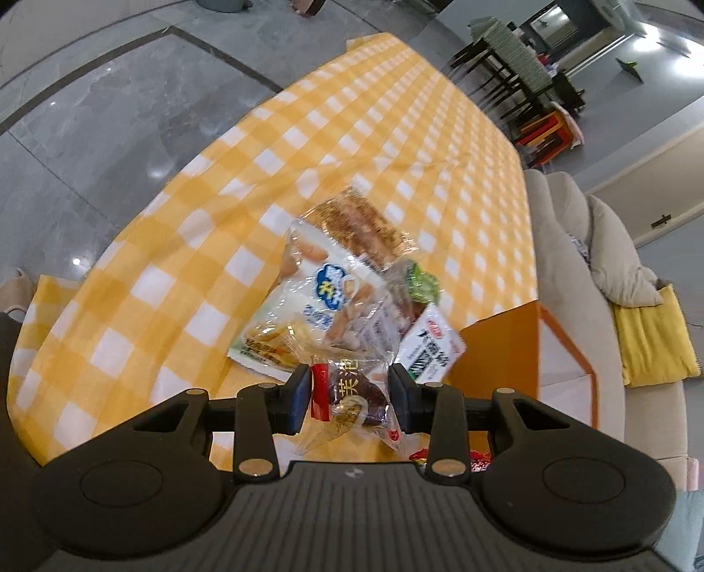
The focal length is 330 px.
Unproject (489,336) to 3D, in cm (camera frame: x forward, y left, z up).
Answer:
(34.1, -15.0, -4.8)

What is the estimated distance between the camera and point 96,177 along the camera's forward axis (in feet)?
1.787

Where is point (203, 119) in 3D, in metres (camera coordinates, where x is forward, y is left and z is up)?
(0.764, 0.426, 0.494)

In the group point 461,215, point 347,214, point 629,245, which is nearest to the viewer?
point 347,214

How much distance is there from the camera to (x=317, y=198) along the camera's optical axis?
0.335 meters

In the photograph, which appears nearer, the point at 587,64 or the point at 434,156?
the point at 434,156

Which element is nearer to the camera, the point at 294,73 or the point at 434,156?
the point at 434,156

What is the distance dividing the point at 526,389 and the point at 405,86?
2.085 ft

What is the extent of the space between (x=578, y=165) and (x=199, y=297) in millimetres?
2916

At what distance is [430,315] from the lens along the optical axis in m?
0.322

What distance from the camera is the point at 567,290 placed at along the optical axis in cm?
77.1

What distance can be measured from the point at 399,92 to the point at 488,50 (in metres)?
2.945

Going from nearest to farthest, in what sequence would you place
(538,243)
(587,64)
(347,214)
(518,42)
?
(347,214) → (538,243) → (518,42) → (587,64)

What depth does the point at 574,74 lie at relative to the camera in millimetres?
2710

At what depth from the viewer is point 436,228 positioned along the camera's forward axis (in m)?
0.444

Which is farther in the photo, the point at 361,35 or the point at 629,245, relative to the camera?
the point at 361,35

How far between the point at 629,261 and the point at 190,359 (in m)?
1.441

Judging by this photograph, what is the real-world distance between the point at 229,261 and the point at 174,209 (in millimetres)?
67

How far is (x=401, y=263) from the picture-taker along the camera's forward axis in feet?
1.069

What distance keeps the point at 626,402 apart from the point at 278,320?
1.303 meters

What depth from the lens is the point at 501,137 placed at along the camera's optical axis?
870 mm

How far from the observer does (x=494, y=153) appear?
2.466 ft

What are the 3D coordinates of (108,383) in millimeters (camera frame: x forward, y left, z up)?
(169, 164, -61)
